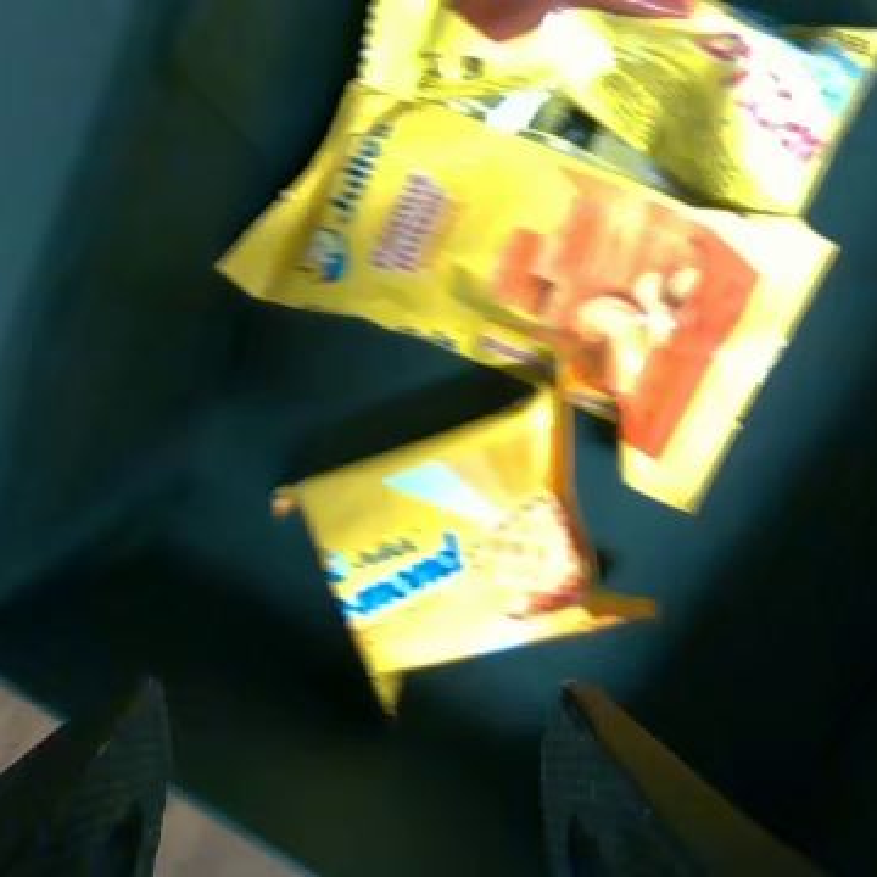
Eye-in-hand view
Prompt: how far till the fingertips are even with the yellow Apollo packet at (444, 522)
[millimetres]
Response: 81 millimetres

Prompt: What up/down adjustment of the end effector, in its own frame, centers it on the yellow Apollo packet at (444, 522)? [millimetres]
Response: 23 millimetres down

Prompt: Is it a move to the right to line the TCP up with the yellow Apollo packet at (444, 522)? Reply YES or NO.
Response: YES

